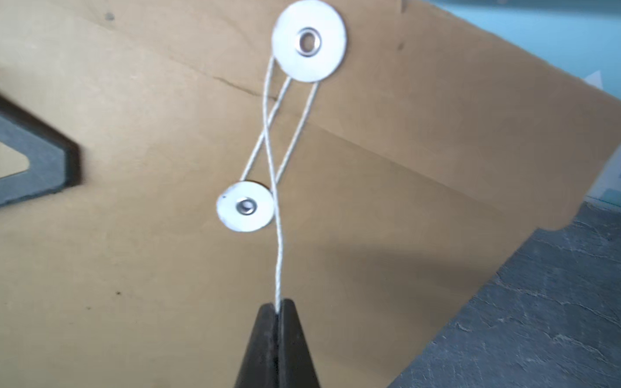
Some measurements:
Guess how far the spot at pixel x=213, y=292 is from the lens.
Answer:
Around 5.3 inches.
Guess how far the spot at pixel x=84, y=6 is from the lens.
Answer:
Around 3.4 inches.
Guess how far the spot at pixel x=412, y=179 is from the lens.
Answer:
Around 4.5 inches.
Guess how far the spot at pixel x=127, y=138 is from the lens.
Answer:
Around 4.0 inches.
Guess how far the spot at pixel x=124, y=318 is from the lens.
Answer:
Around 5.6 inches.
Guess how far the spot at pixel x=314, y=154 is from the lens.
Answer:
Around 4.3 inches.
